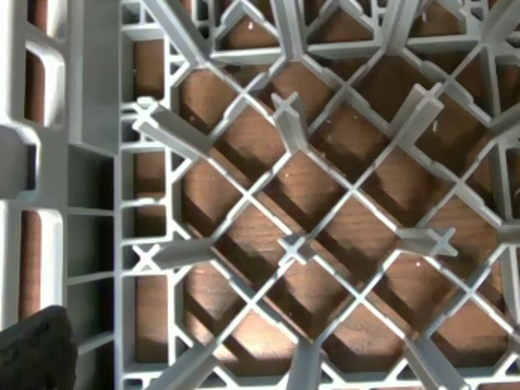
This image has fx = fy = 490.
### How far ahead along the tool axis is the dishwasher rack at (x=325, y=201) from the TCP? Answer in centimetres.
16

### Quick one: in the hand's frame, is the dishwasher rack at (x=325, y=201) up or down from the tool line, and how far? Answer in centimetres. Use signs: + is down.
5

